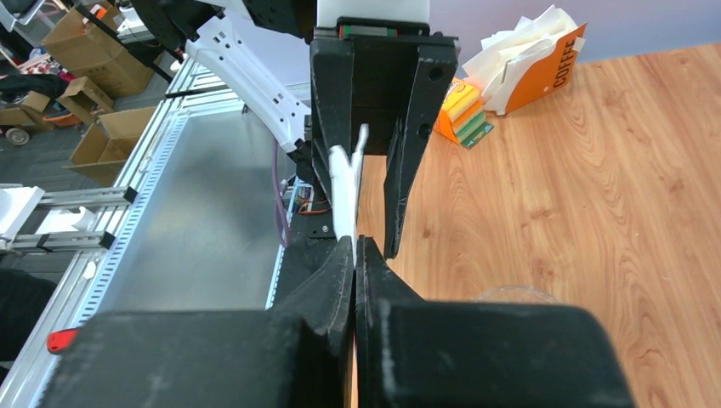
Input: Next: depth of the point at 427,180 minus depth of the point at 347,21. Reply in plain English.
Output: The front-to-back separation from the point at 347,21 back to the point at 427,180 is 440mm.
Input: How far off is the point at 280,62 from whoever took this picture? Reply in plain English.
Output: The camera sees the point at 280,62 at a depth of 808mm.
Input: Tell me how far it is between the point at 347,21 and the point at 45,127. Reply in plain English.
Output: The segment joining the point at 347,21 and the point at 45,127 has a length of 3612mm.
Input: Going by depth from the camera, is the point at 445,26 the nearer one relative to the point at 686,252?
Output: no
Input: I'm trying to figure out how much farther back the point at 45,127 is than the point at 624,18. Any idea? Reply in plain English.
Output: The camera's distance to the point at 45,127 is greater than its distance to the point at 624,18 by 2168mm.
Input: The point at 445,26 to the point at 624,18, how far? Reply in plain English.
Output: The Euclidean distance from the point at 445,26 to the point at 624,18 measures 314mm.
